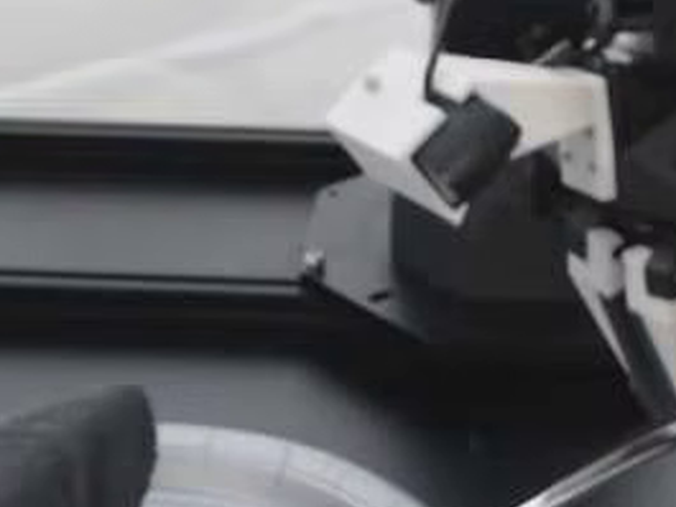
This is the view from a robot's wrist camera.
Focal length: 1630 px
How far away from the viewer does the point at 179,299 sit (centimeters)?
Somewhere near 73.1 cm.
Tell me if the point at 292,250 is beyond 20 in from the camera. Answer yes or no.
Yes.
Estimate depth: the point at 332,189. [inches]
About 30.7 in from the camera.
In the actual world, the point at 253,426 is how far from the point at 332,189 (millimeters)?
Around 163 mm, point to point.
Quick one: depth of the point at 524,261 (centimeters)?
Around 67.0 cm.
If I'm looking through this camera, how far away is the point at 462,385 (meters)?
Roughly 0.679 m.
